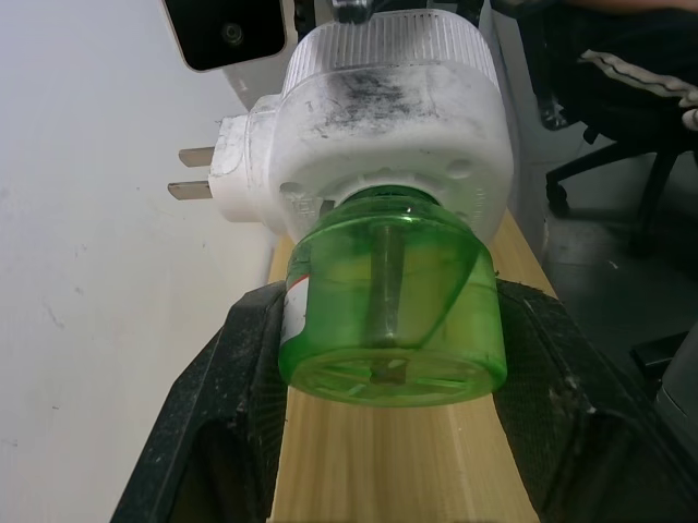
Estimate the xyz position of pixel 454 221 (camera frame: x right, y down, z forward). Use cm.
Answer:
(1.9, -0.7, 7.6)

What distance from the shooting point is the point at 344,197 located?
9.3cm

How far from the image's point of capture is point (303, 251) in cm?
7.9

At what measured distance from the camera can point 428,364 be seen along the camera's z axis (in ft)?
0.224

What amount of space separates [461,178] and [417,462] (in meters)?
0.255

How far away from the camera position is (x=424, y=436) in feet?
0.977

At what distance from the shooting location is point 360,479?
299 millimetres

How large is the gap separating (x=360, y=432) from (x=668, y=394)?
0.270 meters

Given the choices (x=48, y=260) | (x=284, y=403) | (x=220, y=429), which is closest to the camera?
(x=220, y=429)

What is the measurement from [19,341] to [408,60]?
289mm

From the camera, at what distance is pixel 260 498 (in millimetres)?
67

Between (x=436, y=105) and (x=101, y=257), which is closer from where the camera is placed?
(x=436, y=105)

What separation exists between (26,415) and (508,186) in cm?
29.6

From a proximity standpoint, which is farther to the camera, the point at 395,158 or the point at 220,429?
the point at 395,158

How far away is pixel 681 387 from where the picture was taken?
35.2cm

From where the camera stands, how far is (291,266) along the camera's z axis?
8.1 cm

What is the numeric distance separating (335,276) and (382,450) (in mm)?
270

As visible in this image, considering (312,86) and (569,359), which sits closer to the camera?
(569,359)

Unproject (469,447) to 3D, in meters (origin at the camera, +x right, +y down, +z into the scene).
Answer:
(0.079, 0.121, 0.278)

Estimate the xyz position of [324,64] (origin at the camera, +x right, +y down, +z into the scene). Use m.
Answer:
(-0.005, -0.042, 0.094)

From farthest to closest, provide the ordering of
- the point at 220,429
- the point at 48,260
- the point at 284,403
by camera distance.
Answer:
the point at 48,260, the point at 284,403, the point at 220,429

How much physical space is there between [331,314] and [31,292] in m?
0.293

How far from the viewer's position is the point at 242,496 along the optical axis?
2.55 inches
